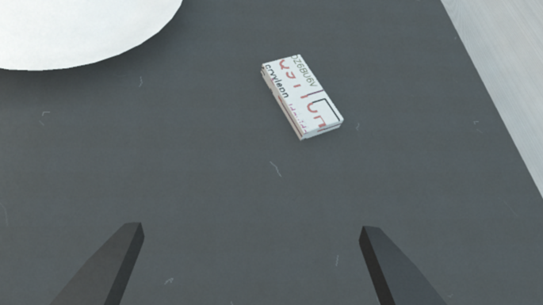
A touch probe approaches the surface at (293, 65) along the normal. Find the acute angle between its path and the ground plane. 90 degrees
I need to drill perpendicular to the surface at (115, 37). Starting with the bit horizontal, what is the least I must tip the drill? 69 degrees
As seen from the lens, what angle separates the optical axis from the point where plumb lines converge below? 31 degrees
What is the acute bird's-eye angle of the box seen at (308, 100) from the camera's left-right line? 64 degrees
